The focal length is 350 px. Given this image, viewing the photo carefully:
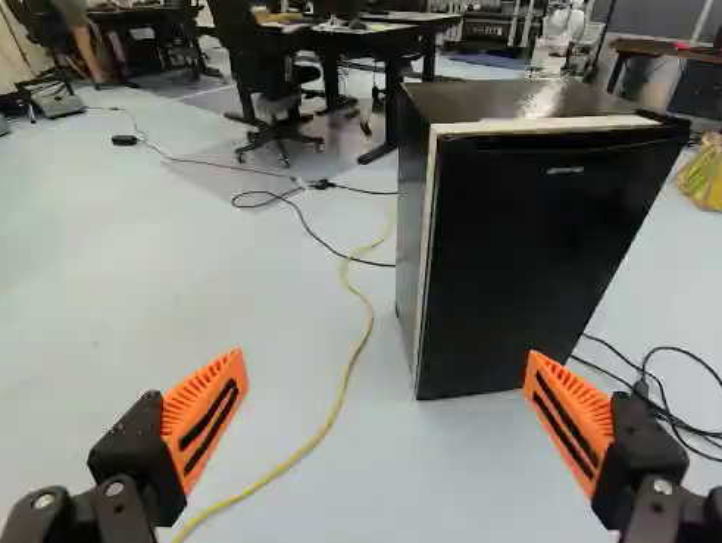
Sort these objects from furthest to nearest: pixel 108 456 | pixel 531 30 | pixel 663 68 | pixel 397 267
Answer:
1. pixel 531 30
2. pixel 663 68
3. pixel 397 267
4. pixel 108 456

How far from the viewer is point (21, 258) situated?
1.803 m

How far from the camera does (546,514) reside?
0.798 metres

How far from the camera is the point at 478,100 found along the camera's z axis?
2.465 feet

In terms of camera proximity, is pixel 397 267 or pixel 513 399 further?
pixel 397 267

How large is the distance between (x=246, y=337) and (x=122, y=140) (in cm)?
256.2

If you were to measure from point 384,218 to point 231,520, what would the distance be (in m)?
1.478

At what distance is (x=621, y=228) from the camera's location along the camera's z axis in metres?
0.713

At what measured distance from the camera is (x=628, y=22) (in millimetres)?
2729

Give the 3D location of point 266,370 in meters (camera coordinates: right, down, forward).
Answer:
(-0.313, 0.336, 1.198)

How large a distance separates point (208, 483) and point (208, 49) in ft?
20.937

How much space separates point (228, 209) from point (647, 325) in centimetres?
211.3

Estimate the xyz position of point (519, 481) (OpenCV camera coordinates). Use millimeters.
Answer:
(416, 551, 860)

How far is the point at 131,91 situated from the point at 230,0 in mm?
3235

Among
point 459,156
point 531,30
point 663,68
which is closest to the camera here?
point 459,156

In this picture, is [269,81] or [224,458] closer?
[224,458]

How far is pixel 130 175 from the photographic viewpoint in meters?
2.524

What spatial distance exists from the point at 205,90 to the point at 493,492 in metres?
4.865

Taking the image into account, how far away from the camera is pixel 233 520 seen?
0.853 metres

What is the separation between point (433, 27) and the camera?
2124mm

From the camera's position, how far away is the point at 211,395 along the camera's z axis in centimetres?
14.7

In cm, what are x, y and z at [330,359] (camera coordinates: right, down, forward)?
(-10.2, 30.8, 121.3)

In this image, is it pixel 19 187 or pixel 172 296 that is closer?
pixel 172 296
